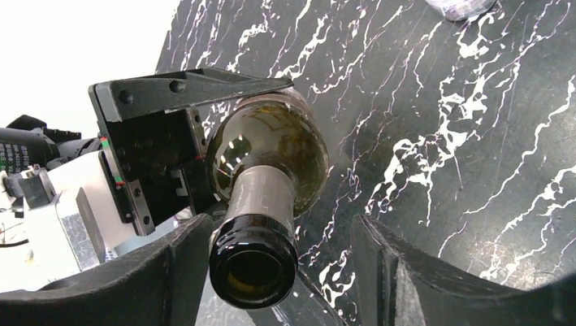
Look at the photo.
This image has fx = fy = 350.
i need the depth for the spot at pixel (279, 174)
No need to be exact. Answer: 18 centimeters
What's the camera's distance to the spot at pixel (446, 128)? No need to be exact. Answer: 33 centimeters
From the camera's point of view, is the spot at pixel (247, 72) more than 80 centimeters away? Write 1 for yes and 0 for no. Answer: 0
